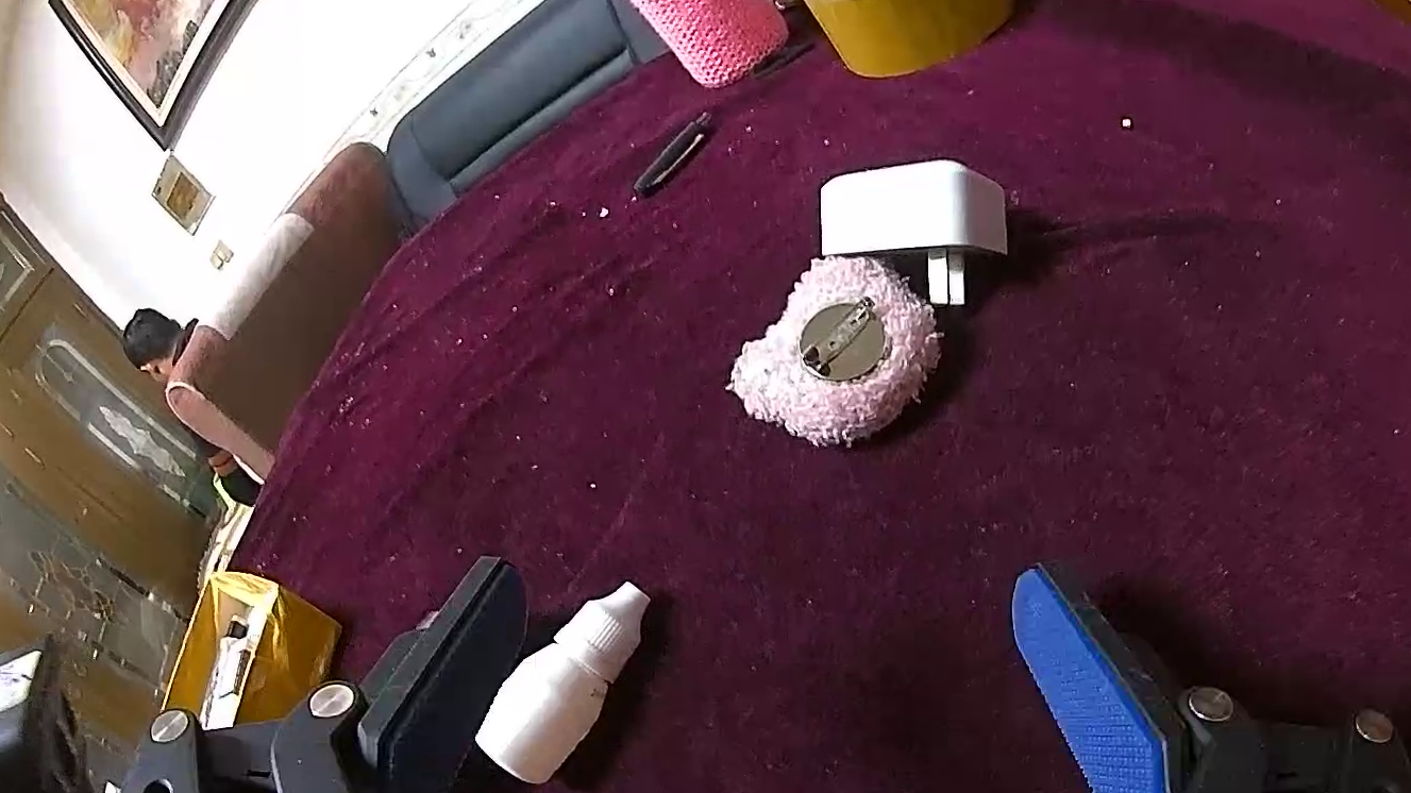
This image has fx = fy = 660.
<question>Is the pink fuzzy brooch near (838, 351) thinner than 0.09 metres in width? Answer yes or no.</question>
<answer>Yes.</answer>
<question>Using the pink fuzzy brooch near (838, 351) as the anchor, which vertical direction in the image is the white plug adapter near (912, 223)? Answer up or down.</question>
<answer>Up.</answer>
